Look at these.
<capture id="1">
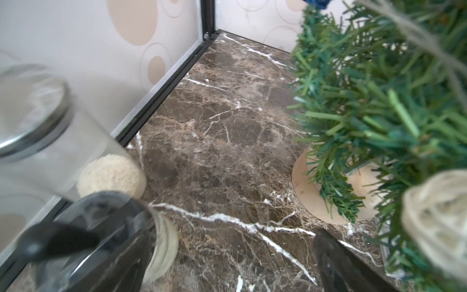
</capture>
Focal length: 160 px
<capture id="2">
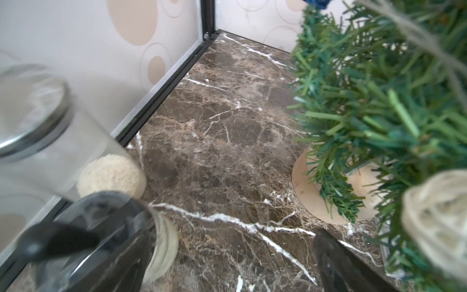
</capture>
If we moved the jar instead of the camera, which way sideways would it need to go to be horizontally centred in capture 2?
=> right
